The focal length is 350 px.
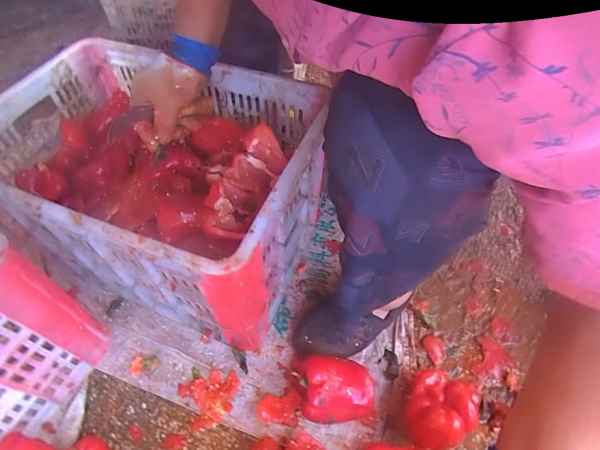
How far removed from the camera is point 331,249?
0.716 m

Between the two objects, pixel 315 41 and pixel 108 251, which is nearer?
pixel 315 41

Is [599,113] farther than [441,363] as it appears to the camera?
No

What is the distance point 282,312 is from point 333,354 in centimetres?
11.8

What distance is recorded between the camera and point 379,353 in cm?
58.5

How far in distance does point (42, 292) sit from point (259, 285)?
0.277 metres

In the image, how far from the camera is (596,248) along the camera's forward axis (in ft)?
0.733

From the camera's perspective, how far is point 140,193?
577mm

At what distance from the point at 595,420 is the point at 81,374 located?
62.6cm

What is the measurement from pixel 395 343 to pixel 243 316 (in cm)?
26.9

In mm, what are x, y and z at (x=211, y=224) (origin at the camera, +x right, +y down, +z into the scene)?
(-119, 0, 458)

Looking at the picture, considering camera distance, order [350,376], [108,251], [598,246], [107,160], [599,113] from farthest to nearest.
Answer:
[107,160], [350,376], [108,251], [598,246], [599,113]

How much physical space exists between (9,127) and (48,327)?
359mm

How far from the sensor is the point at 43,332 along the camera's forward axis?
43.6 centimetres

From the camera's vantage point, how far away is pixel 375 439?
51.5 centimetres

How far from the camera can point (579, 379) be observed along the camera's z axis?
27.7 cm

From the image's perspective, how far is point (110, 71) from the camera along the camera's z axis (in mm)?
679

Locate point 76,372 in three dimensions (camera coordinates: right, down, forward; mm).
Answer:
(-354, 233, 526)

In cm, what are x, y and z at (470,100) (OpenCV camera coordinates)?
(7.5, -5.5, 16.3)

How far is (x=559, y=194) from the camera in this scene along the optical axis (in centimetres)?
19.5

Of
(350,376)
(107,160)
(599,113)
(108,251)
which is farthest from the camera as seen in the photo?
(107,160)

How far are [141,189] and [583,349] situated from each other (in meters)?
0.585

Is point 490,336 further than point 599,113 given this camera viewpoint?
Yes
